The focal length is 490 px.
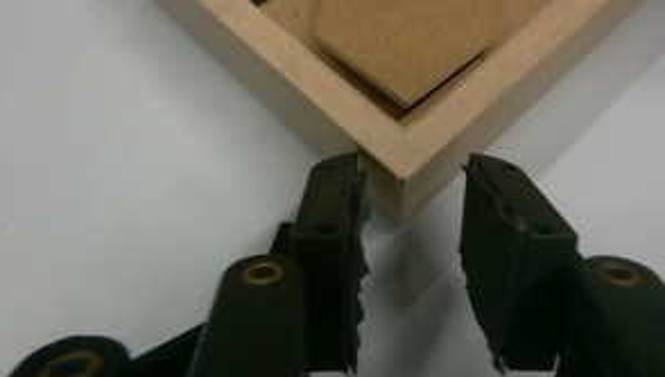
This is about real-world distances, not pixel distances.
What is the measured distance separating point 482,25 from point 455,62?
1.2cm

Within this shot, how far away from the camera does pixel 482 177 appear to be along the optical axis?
85mm

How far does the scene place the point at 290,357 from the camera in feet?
0.18

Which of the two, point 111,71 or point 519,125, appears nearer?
point 519,125

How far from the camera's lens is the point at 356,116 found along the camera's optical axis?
0.10 metres

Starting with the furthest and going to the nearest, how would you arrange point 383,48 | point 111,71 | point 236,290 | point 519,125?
point 111,71 > point 519,125 > point 383,48 > point 236,290

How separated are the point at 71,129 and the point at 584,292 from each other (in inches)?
5.55

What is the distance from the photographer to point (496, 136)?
0.418 feet

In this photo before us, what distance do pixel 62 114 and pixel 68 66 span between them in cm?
1.8

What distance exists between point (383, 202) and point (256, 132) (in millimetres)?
45

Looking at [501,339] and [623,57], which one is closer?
[501,339]

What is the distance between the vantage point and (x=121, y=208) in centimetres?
13.3

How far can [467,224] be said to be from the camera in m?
0.09

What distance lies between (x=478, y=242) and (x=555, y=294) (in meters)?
0.02

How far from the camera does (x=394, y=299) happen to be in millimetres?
115

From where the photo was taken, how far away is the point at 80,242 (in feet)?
0.43

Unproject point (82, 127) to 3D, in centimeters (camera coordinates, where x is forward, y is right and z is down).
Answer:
(14.7, -7.2, -1.8)

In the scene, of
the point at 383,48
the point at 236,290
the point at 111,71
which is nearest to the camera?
the point at 236,290

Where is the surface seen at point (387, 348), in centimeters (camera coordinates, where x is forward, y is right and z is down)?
(11.0, 1.3, 3.6)

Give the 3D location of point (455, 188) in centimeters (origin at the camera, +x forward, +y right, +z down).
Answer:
(12.5, 3.2, 0.0)

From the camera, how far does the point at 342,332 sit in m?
0.07

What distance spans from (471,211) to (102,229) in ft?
0.31

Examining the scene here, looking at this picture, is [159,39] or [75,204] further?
[159,39]
